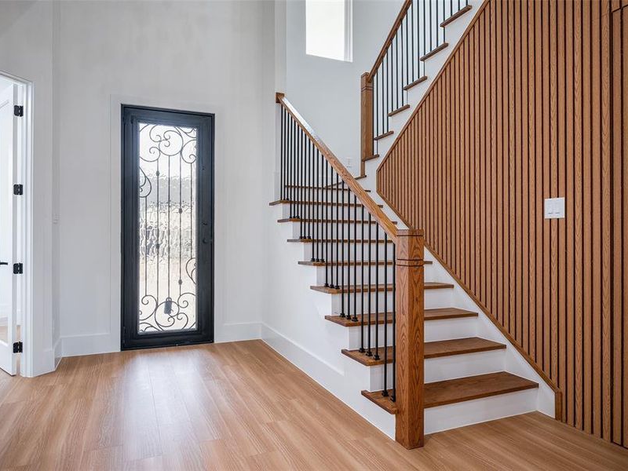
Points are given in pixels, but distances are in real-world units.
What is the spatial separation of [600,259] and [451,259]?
1.24m

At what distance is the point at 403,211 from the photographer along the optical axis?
13.1 feet

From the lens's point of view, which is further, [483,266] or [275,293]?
[275,293]

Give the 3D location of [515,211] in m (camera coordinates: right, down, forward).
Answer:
(1.36, -0.16, 2.81)

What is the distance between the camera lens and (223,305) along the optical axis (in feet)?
14.4

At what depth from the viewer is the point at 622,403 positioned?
7.06 ft

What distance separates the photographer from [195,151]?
4317 mm

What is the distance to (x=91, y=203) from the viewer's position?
12.9ft

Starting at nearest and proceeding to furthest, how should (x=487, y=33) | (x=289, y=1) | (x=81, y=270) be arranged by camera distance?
(x=487, y=33) → (x=81, y=270) → (x=289, y=1)

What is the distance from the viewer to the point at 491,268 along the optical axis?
9.92 feet

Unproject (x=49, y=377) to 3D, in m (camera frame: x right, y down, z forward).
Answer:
(-2.02, 1.09, 3.29)

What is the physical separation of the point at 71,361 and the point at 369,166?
3341mm

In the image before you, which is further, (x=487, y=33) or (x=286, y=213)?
(x=286, y=213)

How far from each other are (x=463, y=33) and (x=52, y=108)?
131 inches

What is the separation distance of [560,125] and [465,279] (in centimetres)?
130

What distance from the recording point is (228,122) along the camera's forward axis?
14.6 ft

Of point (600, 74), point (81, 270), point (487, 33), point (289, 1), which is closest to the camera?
point (600, 74)

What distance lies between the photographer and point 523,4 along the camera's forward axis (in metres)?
2.75

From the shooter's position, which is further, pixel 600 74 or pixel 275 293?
pixel 275 293

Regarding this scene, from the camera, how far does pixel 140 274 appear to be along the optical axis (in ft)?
13.5

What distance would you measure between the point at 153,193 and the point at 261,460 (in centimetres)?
288

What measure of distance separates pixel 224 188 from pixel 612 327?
3478mm

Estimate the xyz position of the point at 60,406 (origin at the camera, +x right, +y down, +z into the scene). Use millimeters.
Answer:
(-1617, 1092, 2753)
